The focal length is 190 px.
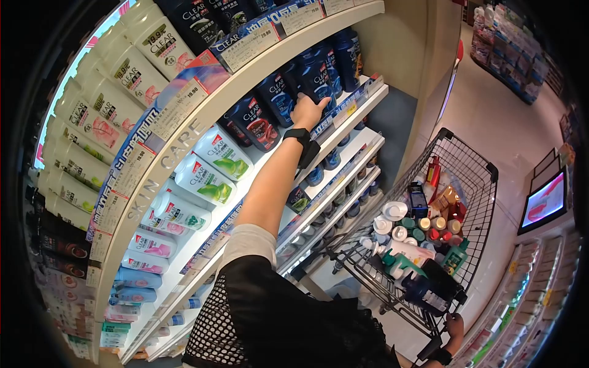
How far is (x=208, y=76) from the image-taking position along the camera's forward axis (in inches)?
8.04

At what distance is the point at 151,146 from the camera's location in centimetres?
20.4

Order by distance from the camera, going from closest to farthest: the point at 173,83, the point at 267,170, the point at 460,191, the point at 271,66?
the point at 173,83 → the point at 271,66 → the point at 267,170 → the point at 460,191

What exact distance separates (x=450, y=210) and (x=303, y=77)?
2.511ft

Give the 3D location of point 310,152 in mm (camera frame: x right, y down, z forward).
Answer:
(20, -81, 421)

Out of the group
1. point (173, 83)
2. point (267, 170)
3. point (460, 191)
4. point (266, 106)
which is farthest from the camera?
point (460, 191)

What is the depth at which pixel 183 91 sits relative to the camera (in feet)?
0.616

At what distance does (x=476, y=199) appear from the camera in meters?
0.633

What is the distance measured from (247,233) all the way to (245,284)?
7.9 centimetres

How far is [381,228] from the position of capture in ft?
2.067

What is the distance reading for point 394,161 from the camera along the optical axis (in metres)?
0.922

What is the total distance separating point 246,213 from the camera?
0.279 m

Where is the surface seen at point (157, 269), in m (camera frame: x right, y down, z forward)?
(-0.497, 0.278, 0.465)

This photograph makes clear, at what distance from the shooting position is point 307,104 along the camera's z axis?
41.5cm

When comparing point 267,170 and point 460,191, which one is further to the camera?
point 460,191

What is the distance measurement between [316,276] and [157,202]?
130.7cm

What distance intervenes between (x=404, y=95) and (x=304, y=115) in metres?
0.419

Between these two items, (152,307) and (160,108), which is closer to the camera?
(160,108)

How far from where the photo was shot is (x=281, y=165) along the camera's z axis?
0.327 metres

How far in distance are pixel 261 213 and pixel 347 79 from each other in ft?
1.600

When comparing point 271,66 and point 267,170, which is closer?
point 271,66

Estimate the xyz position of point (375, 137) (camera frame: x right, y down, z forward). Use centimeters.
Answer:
(32.3, -22.4, 76.3)

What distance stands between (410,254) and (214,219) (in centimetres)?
66.9
